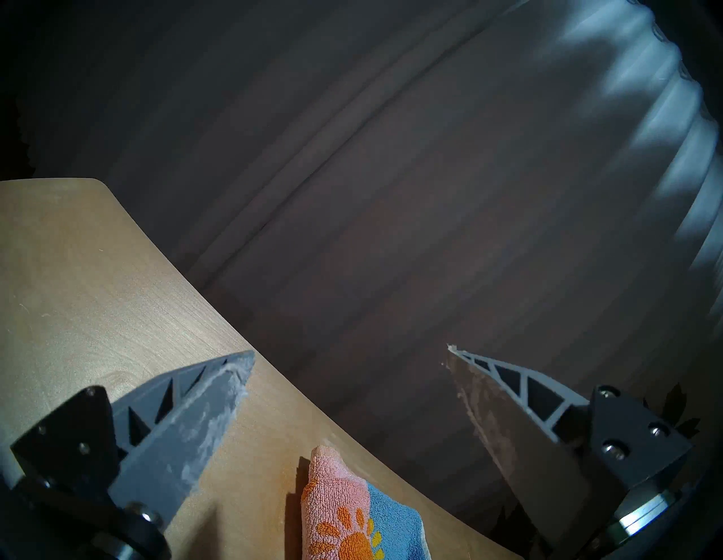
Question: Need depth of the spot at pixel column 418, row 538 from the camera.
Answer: I'd estimate 10.1 in.

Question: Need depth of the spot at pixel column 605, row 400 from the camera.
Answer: I'd estimate 2.2 in.

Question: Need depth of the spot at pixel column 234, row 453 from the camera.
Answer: I'd estimate 9.6 in.

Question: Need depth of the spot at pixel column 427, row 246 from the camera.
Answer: I'd estimate 33.8 in.

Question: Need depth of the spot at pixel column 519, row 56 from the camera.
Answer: I'd estimate 28.4 in.

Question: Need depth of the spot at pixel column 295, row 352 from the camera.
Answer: I'd estimate 38.0 in.

